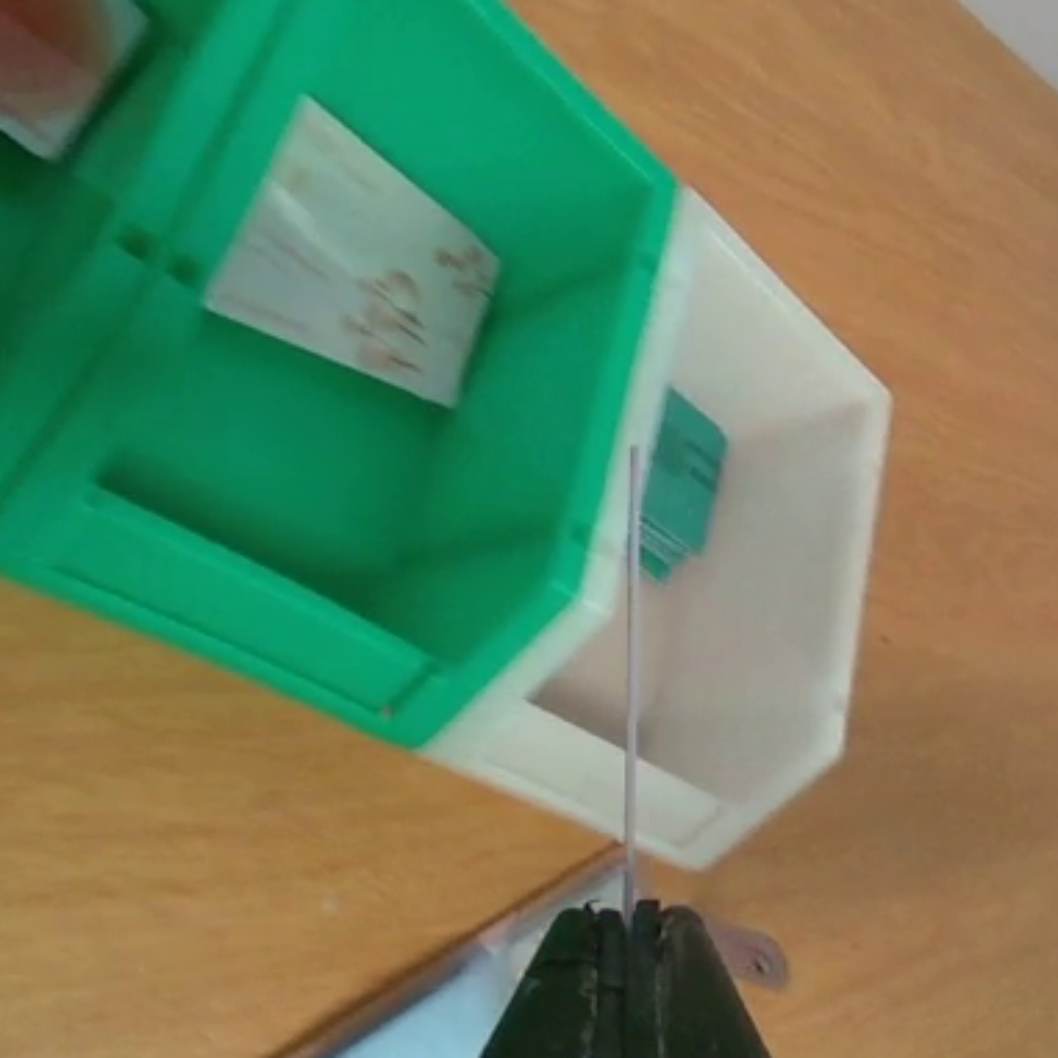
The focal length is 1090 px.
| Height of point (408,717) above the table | 4 cm |
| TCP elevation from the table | 21 cm |
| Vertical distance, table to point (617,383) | 8 cm |
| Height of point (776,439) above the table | 4 cm |
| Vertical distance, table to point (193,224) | 8 cm |
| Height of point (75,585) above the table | 4 cm |
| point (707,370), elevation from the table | 4 cm |
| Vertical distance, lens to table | 28 cm |
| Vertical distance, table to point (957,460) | 0 cm |
